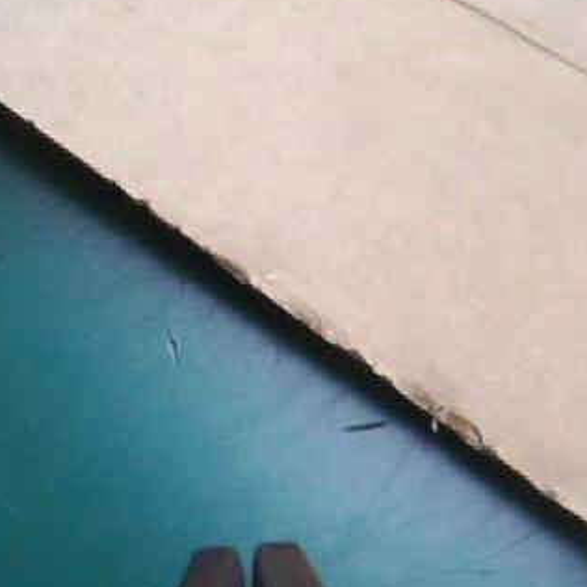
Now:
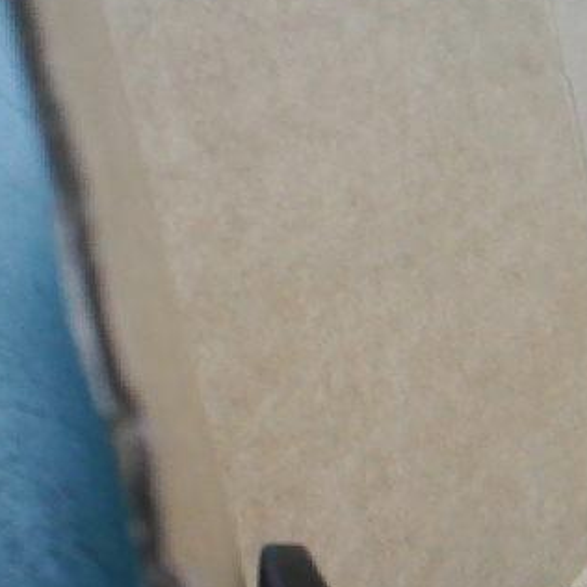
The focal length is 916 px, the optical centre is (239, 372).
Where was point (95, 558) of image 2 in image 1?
out of view
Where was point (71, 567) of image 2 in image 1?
out of view
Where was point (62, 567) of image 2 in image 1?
out of view
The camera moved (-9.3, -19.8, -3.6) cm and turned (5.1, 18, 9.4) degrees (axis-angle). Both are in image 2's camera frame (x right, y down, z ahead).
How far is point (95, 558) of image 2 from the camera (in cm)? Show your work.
Match in image 1: out of view, so can't triangulate
Depth: about 30.1 cm
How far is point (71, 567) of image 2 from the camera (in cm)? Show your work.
Match in image 1: out of view, so can't triangulate
Depth: about 29.8 cm
